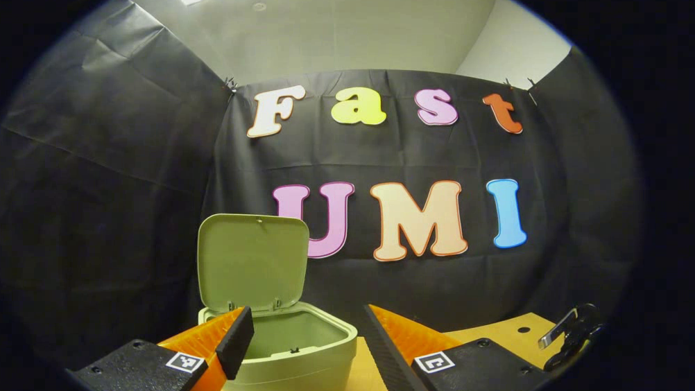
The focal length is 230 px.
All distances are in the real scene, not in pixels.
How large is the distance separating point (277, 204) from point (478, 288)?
2.689 ft

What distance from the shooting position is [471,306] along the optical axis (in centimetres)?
59.4

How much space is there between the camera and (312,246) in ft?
2.38

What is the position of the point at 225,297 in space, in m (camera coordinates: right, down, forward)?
(-0.194, 0.190, 0.279)

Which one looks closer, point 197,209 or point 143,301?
point 143,301

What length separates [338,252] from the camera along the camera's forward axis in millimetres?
715

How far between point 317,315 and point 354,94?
3.128 ft

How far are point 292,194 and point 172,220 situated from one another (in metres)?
0.46

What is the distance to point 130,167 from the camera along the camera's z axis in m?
0.39

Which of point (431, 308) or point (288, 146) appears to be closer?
point (431, 308)

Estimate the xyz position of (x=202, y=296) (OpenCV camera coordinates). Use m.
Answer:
(-0.224, 0.181, 0.255)

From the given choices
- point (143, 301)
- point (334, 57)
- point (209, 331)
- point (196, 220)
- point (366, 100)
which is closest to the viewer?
point (209, 331)

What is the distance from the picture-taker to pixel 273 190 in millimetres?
796

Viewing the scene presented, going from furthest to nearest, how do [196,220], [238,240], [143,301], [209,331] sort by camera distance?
[196,220] → [143,301] → [238,240] → [209,331]

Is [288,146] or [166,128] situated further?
[288,146]

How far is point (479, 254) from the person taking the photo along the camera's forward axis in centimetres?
64.6

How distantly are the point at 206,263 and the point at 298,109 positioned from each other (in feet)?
2.77

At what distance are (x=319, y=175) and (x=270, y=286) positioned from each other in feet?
1.74

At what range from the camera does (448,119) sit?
81.2 cm

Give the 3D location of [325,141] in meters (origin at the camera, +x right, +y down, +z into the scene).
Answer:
(-0.081, -0.241, 0.837)

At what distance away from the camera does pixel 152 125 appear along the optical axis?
459 mm

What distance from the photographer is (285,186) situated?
796mm

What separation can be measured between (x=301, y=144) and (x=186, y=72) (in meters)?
0.63
